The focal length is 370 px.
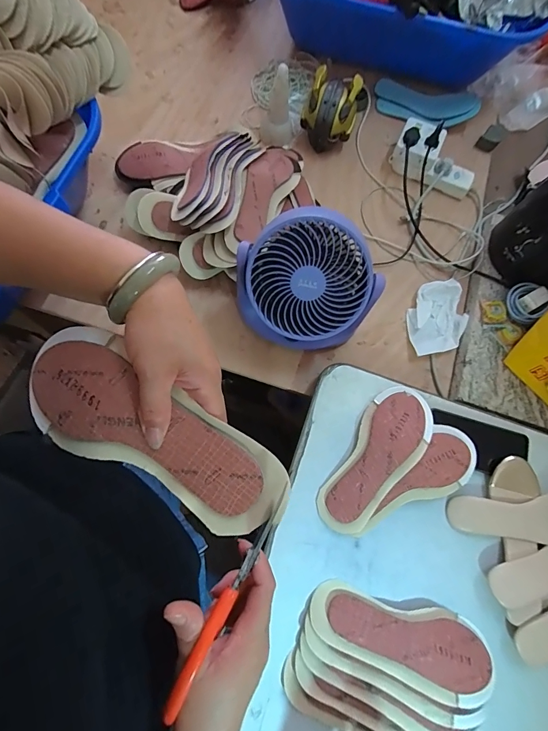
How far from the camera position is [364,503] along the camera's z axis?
1.728ft

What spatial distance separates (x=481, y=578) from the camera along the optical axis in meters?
0.534

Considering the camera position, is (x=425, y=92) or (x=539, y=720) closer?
(x=539, y=720)

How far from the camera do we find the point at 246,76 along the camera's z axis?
82.8 centimetres

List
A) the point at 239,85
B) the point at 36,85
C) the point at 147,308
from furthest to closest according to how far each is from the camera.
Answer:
the point at 239,85, the point at 36,85, the point at 147,308

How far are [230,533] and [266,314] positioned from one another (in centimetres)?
32.7

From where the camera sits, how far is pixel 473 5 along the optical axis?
0.712 meters

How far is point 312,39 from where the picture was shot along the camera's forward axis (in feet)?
2.742

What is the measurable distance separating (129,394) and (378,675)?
47.6cm

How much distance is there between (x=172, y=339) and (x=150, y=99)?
78.5 centimetres

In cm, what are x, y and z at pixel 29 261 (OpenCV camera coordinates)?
(-16.7, -7.1, 24.9)

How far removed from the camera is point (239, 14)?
2.895 feet

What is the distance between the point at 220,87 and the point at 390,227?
1.649 feet

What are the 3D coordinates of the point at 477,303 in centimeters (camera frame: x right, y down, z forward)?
(37.6, -11.5, 67.6)

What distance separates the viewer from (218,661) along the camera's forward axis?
26.2 centimetres

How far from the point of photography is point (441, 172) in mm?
741

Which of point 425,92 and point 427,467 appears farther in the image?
point 425,92

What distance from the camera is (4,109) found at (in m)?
0.436

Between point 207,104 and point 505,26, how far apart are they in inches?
23.52

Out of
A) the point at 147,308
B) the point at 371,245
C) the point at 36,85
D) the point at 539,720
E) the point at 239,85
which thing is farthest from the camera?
the point at 239,85

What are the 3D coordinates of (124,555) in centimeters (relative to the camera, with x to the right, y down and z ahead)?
(-12.0, 15.2, 29.3)

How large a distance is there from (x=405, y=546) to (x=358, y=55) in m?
1.007

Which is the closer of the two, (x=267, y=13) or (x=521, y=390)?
(x=521, y=390)
